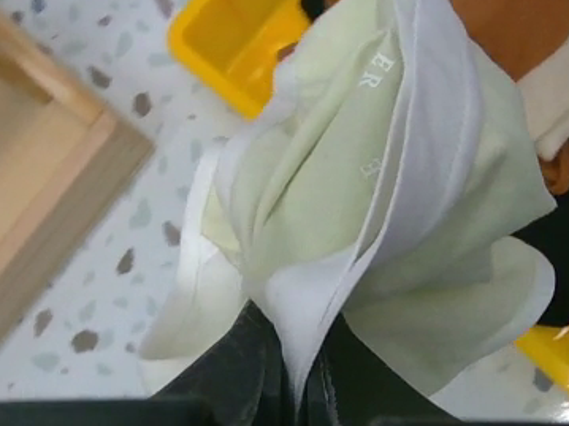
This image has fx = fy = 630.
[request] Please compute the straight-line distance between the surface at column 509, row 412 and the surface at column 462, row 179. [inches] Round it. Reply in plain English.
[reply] The distance of the surface at column 509, row 412 from the surface at column 462, row 179 is about 11 in.
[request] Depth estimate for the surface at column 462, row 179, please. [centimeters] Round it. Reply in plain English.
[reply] The surface at column 462, row 179 is at a depth of 12 cm.
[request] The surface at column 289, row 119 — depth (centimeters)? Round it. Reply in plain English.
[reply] The range from the camera to the surface at column 289, row 119 is 13 cm.
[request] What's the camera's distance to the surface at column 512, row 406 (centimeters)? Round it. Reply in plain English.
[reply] The z-distance from the camera to the surface at column 512, row 406 is 35 cm.
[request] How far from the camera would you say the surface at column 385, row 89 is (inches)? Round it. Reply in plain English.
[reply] The range from the camera to the surface at column 385, row 89 is 5 in.
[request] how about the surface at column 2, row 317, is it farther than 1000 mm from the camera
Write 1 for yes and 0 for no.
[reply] 0
